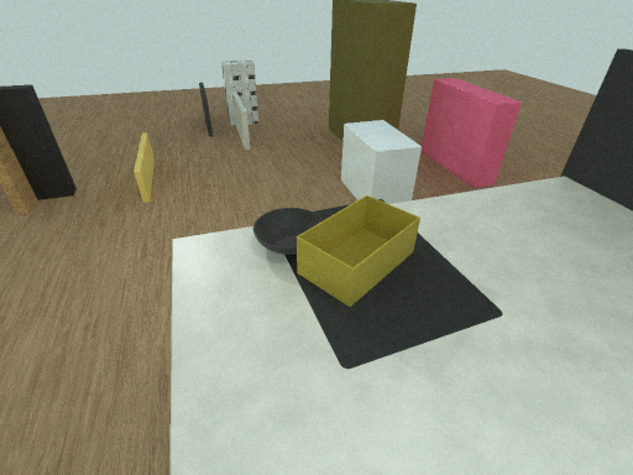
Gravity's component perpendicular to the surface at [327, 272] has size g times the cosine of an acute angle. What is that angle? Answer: approximately 90°
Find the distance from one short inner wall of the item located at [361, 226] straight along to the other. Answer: approximately 208 mm
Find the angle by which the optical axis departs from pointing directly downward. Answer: approximately 54°
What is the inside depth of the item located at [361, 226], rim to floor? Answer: approximately 84 mm
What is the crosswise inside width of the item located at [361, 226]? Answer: approximately 124 mm
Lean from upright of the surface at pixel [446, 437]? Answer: approximately 90°
